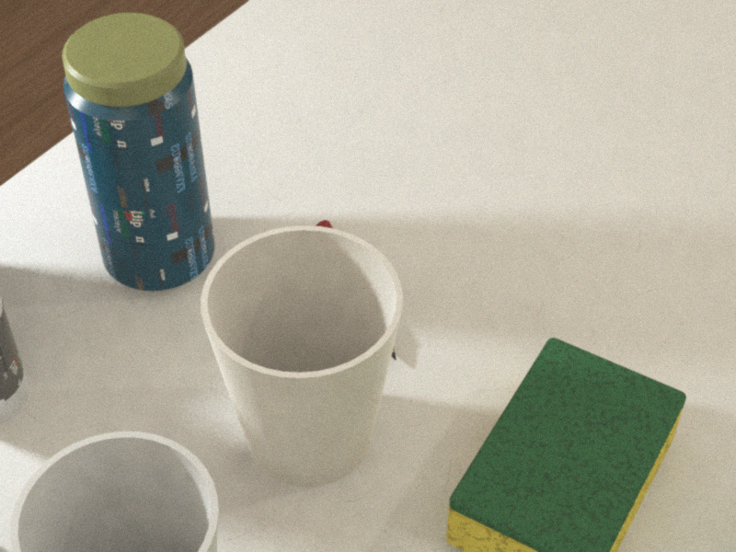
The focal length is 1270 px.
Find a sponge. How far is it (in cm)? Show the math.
Position in the image: (566, 458)
Edges: (491, 430), (639, 504)
Size in pixels = √((639 - 491)² + (504 - 430)²) = 165 px
Actual size ≈ 7.7 cm
Distance from the camera = focal length · actual size / size in pixels = 1270 · 7.7 / 165 = 59.3 cm
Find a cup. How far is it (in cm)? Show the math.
Position in the image: (304, 327)
Edges: (262, 469), (319, 227)
Size in pixels = √((319 - 262)² + (469 - 227)²) = 249 px
Actual size ≈ 12.5 cm
Distance from the camera = focal length · actual size / size in pixels = 1270 · 12.5 / 249 = 63.8 cm
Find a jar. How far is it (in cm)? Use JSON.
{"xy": [140, 149], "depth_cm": 62.9}
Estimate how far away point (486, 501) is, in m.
0.579
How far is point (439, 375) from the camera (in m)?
0.675
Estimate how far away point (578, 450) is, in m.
0.598
